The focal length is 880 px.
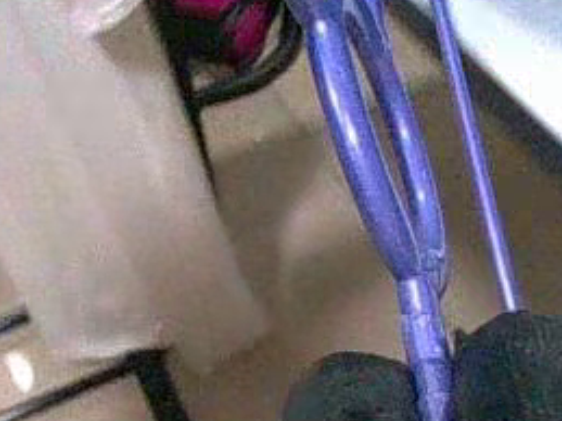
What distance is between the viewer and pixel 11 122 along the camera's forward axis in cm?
86.2

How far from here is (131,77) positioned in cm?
77.9

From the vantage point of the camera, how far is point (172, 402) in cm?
100.1

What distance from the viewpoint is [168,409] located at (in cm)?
99.5

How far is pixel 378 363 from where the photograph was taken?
86 millimetres

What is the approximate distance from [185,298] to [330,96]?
88.8 centimetres

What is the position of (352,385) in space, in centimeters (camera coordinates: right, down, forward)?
(0.7, 1.6, 8.1)

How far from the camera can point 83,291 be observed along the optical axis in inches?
39.72

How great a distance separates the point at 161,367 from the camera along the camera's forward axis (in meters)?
1.04

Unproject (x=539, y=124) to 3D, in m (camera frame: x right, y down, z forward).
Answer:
(0.076, -0.025, 0.255)

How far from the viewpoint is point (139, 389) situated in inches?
40.42

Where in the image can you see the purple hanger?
(406, 207)
